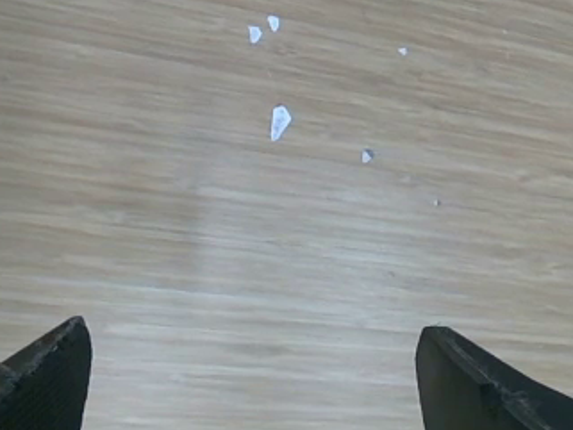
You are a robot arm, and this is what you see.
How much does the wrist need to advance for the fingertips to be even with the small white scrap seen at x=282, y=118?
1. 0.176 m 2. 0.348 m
1.
